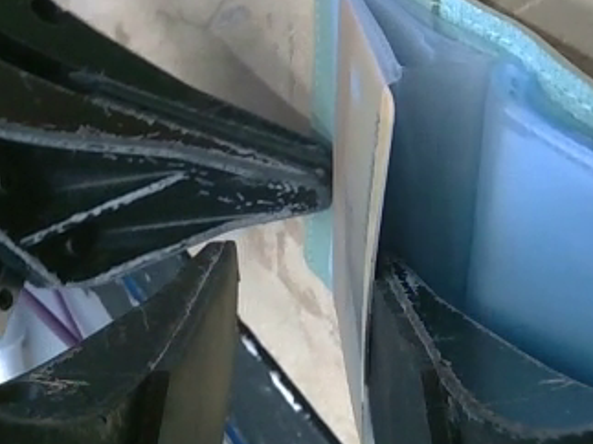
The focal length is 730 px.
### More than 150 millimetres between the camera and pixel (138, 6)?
yes

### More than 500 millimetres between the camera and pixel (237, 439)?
no

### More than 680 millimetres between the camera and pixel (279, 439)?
no

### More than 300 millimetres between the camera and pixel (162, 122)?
no

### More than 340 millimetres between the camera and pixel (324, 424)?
no

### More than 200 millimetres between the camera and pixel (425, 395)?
no

